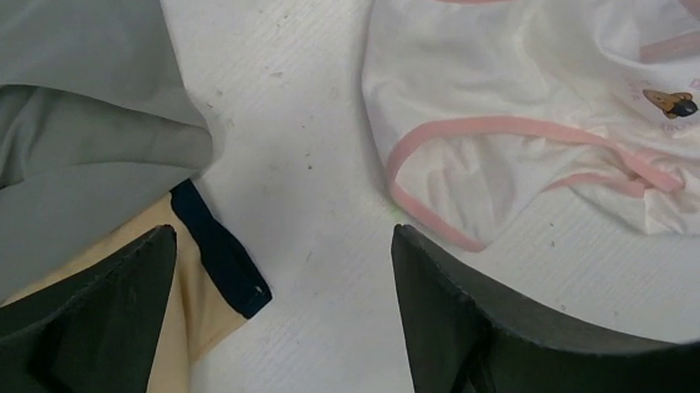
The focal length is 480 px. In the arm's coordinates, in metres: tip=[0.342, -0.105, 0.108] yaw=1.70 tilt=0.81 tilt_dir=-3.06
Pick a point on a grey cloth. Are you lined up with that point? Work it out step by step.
Grey cloth: at (55, 121)
Going straight down, the gripper lands at: (283, 195)
Error right in the picture ≈ -0.104 m
Error up in the picture ≈ 0.035 m
Picture right, in the arm's axes = (cos(yaw), sin(yaw)) = (cos(1.70), sin(1.70)) = (-0.129, 0.992)
Picture up, in the arm's axes = (-sin(yaw), cos(yaw)) = (-0.992, -0.129)
Move = error right × picture right + error up × picture up = -0.104 × (-0.129, 0.992) + 0.035 × (-0.992, -0.129) = (-0.021, -0.108) m
Goal = tip + move = (0.342, -0.105) + (-0.021, -0.108) = (0.321, -0.213) m
Distance to move = √((-0.021)² + (-0.108)²) = 0.110 m
Lined up (within 0.02 m)? 0.110 ≥ 0.02, so no
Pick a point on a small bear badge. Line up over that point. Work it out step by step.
Small bear badge: at (677, 105)
Going straight down, the gripper lands at: (283, 195)
Error right in the picture ≈ 0.197 m
Error up in the picture ≈ 0.046 m
Picture right, in the arm's axes = (cos(yaw), sin(yaw)) = (cos(1.70), sin(1.70)) = (-0.129, 0.992)
Picture up, in the arm's axes = (-sin(yaw), cos(yaw)) = (-0.992, -0.129)
Move = error right × picture right + error up × picture up = 0.197 × (-0.129, 0.992) + 0.046 × (-0.992, -0.129) = (-0.071, 0.189) m
Goal = tip + move = (0.342, -0.105) + (-0.071, 0.189) = (0.271, 0.084) m
Distance to move = √((-0.071)² + 0.189²) = 0.202 m
Lined up already (within 0.02 m)? 0.202 ≥ 0.02, so no
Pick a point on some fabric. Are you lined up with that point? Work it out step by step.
Fabric: at (533, 57)
Going straight down, the gripper lands at: (283, 195)
Error right in the picture ≈ 0.122 m
Error up in the picture ≈ 0.069 m
Picture right, in the arm's axes = (cos(yaw), sin(yaw)) = (cos(1.70), sin(1.70)) = (-0.129, 0.992)
Picture up, in the arm's axes = (-sin(yaw), cos(yaw)) = (-0.992, -0.129)
Move = error right × picture right + error up × picture up = 0.122 × (-0.129, 0.992) + 0.069 × (-0.992, -0.129) = (-0.084, 0.112) m
Goal = tip + move = (0.342, -0.105) + (-0.084, 0.112) = (0.258, 0.007) m
Distance to move = √((-0.084)² + 0.112²) = 0.140 m
Lined up (within 0.02 m)? 0.140 ≥ 0.02, so no
